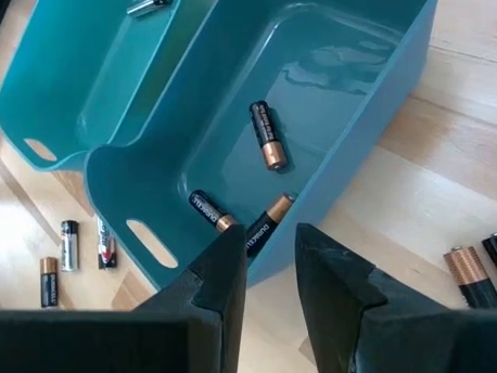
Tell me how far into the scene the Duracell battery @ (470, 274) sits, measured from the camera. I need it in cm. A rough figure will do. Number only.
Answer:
17
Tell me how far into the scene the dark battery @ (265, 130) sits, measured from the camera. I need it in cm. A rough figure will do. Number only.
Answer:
24
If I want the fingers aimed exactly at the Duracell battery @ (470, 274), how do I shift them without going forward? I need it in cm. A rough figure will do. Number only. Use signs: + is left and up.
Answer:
[-10, -4]
